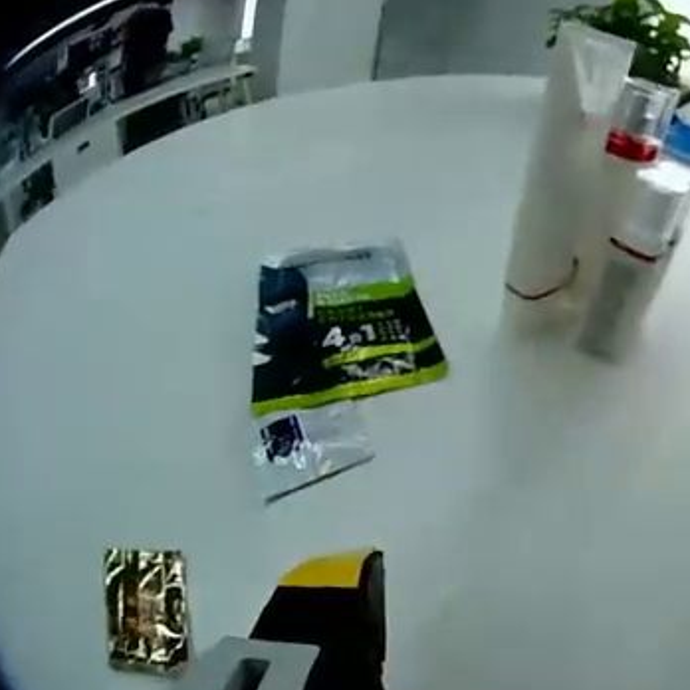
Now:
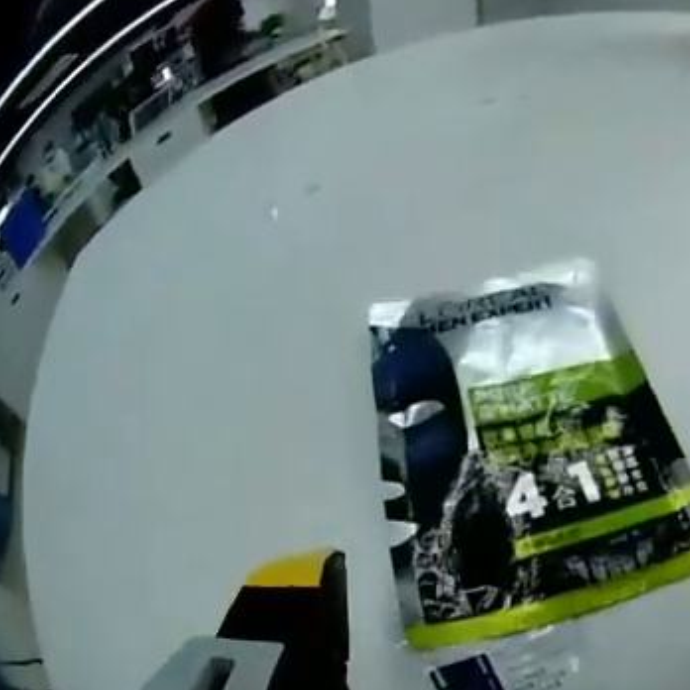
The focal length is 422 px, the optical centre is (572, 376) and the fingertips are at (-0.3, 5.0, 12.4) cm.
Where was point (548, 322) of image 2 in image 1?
[365, 264]
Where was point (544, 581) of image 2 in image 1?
[337, 378]
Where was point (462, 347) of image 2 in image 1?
[314, 275]
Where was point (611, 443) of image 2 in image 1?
[388, 317]
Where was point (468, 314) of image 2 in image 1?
[321, 260]
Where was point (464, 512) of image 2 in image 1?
[299, 345]
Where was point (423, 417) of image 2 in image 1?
[284, 308]
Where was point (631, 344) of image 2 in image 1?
[412, 275]
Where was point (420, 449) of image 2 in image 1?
[280, 322]
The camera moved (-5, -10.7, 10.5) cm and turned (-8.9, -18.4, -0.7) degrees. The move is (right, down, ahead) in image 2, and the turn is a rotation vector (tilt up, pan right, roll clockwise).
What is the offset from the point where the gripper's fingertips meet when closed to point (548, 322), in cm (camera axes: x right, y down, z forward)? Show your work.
In image 1: (365, 264)
Lens distortion: too large to triangulate
Estimated depth ≈ 19.7 cm
Right of the camera = (x − centre x) × depth ÷ focal length = (548 − 572) × 19.7 ÷ 422 = -1.1 cm
Down from the camera = (y − centre y) × depth ÷ focal length = (322 − 376) × 19.7 ÷ 422 = -2.5 cm
From the fingertips = (right, down, depth) − fingertips = (-1.1, -2.5, 19.7) − (-0.3, 5.0, 12.4) = (-0.8, -7.5, 7.3) cm
Is that point where the fingertips would close? no
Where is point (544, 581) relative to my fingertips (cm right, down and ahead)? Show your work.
In image 1: (337, 378)
Lens distortion: too large to triangulate
Estimated depth ≈ 13.3 cm
Right of the camera ≈ -1.0 cm
Down from the camera ≈ 7.1 cm
From the fingertips = (right, down, depth) − fingertips = (-1.0, 7.1, 13.3) − (-0.3, 5.0, 12.4) = (-0.7, 2.1, 0.9) cm
Is that point where the fingertips would close? no
